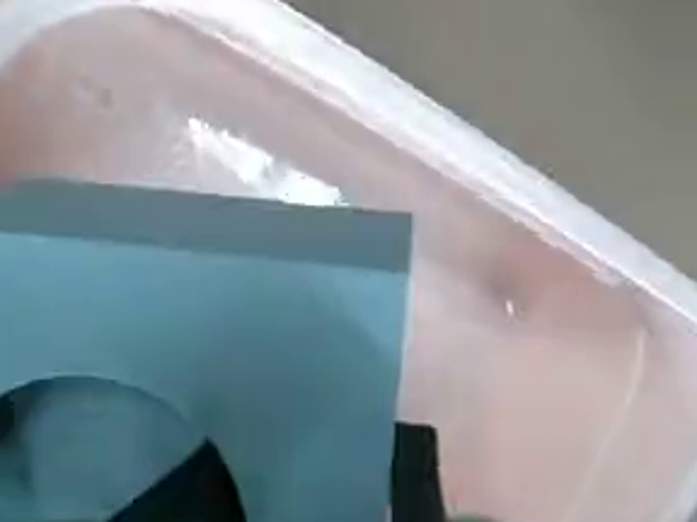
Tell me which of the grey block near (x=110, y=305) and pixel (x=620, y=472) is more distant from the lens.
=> pixel (x=620, y=472)
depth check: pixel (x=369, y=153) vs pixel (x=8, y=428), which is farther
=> pixel (x=369, y=153)
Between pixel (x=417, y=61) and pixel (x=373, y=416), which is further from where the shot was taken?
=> pixel (x=417, y=61)
